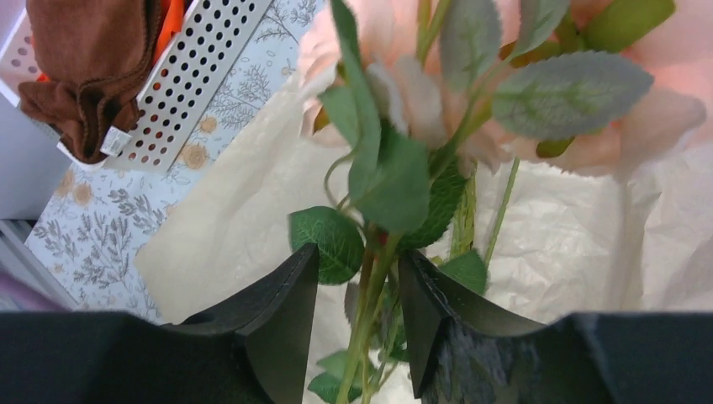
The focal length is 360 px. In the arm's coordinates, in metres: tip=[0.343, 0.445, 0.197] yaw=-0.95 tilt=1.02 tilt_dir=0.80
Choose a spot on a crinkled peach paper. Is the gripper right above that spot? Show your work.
Crinkled peach paper: at (604, 248)
Going straight down, the gripper lands at: (358, 250)
Offset right in the image ≈ 0.147 m
Offset up in the image ≈ 0.001 m
Image right, in the arm's axes = (cos(yaw), sin(yaw)) = (cos(-0.95), sin(-0.95)) = (0.582, -0.813)
Image up, in the arm's axes = (-sin(yaw), cos(yaw)) = (0.813, 0.582)
Move = offset right × image right + offset up × image up = 0.147 × (0.582, -0.813) + 0.001 × (0.813, 0.582) = (0.086, -0.119) m
New position = tip + move = (0.343, 0.445) + (0.086, -0.119) = (0.429, 0.326) m
Distance to move = √(0.086² + (-0.119)²) = 0.147 m
Lined up (within 0.02 m)? 0.147 ≥ 0.02, so no
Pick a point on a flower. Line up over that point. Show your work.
Flower: at (194, 153)
Going straight down, the gripper lands at: (358, 250)
Offset right in the image ≈ -0.247 m
Offset up in the image ≈ 0.108 m
Image right, in the arm's axes = (cos(yaw), sin(yaw)) = (cos(-0.95), sin(-0.95)) = (0.582, -0.813)
Image up, in the arm's axes = (-sin(yaw), cos(yaw)) = (0.813, 0.582)
Move = offset right × image right + offset up × image up = -0.247 × (0.582, -0.813) + 0.108 × (0.813, 0.582) = (-0.056, 0.264) m
New position = tip + move = (0.343, 0.445) + (-0.056, 0.264) = (0.287, 0.709) m
Distance to move = √((-0.056)² + 0.264²) = 0.270 m
Already lined up (within 0.02 m)? 0.270 ≥ 0.02, so no
